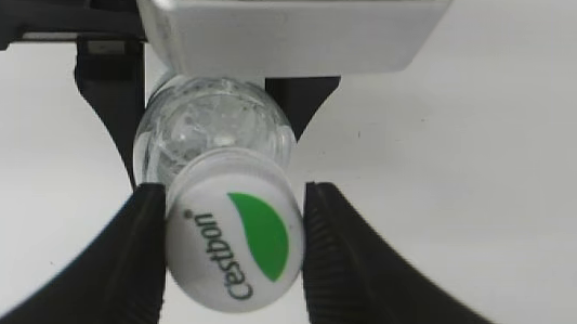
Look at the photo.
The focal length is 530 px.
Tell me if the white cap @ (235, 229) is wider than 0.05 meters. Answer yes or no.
No

